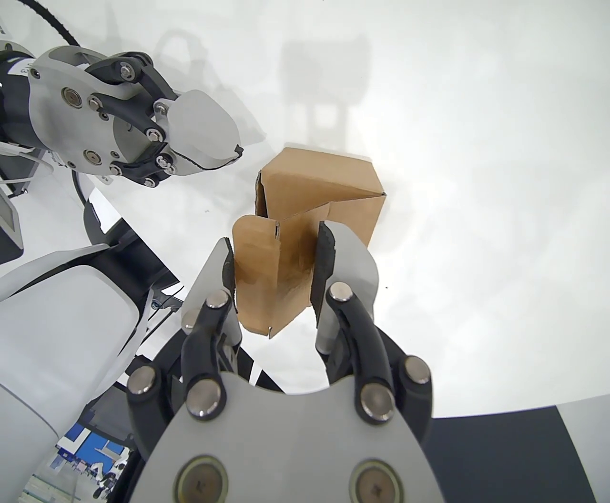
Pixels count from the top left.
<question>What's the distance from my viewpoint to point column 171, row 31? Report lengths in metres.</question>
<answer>0.184 m</answer>
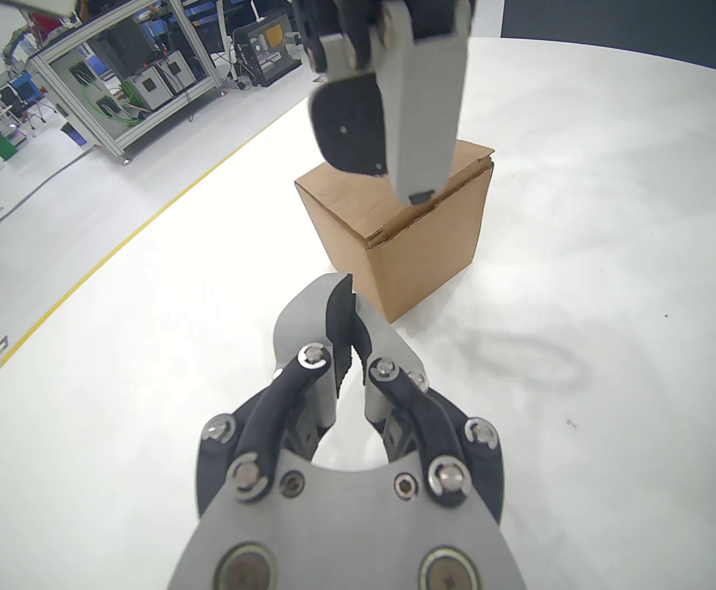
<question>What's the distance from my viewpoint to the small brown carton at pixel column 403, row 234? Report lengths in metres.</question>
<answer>0.130 m</answer>
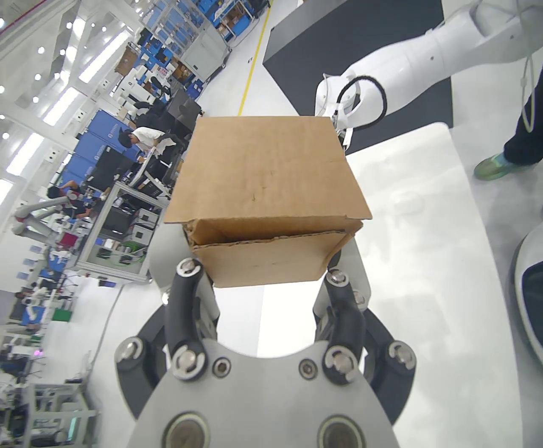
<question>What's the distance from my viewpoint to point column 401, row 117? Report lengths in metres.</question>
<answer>1.114 m</answer>
